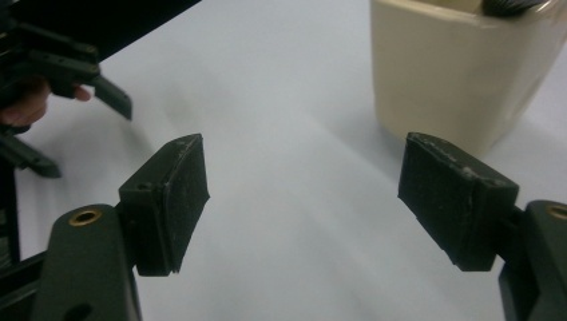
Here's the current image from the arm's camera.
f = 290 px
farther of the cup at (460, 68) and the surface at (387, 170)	The surface at (387, 170).
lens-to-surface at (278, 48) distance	0.342 metres.
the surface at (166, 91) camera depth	0.353 metres.
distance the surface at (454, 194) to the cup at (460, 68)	0.086 metres.
